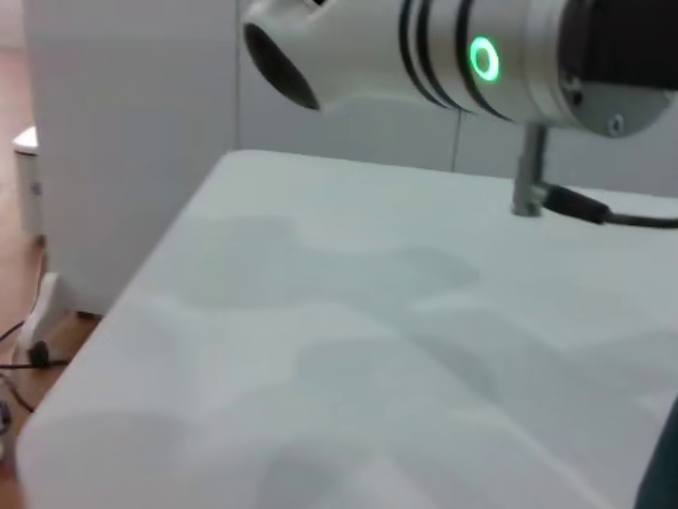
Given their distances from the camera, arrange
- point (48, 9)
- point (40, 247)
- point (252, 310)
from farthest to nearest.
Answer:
point (40, 247)
point (48, 9)
point (252, 310)

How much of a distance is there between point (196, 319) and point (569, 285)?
23.9 cm

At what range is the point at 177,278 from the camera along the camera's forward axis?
1.682 ft

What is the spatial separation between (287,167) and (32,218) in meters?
1.656

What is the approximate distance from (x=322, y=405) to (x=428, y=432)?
0.051m

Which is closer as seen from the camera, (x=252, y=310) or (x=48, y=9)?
(x=252, y=310)

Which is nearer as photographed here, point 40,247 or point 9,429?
point 9,429

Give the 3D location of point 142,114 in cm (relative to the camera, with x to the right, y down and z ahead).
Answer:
(-34.3, -24.4, 157.7)

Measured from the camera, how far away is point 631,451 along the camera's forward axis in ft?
1.340

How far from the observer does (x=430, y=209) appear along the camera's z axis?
649mm

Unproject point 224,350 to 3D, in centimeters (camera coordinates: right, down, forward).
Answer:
(-5.8, 4.8, 44.9)

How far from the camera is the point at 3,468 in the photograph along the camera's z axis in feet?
4.921

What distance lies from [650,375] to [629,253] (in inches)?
6.38

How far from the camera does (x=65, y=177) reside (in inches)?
65.81

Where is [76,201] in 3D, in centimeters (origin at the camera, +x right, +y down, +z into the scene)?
(-48.9, -9.9, 168.8)

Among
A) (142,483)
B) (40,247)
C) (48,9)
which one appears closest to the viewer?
(142,483)

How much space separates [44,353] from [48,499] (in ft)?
5.036

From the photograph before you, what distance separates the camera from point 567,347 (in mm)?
488

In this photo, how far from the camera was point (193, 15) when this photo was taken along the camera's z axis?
1472mm

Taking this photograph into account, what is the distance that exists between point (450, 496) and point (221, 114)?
1.247 m

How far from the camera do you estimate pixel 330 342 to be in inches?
18.39

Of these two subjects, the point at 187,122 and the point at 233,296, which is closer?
the point at 233,296

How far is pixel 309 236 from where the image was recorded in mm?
584
